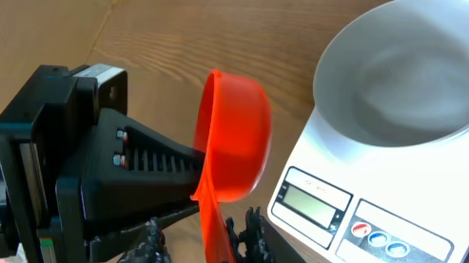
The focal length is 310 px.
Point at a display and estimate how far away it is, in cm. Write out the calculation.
Location: (298, 198)
Endpoints: (287, 194), (331, 218)
Span in pixels = sqrt((331 - 287)^2 + (218 - 194)^2) = 50 px
Physical span: about 4.7 cm
Distance = focal length * physical span / span in pixels = 310 * 4.7 / 50 = 29.1 cm
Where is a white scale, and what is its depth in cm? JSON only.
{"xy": [384, 207], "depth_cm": 24.9}
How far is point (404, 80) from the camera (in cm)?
25.2
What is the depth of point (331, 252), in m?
0.271
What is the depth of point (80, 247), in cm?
13.4
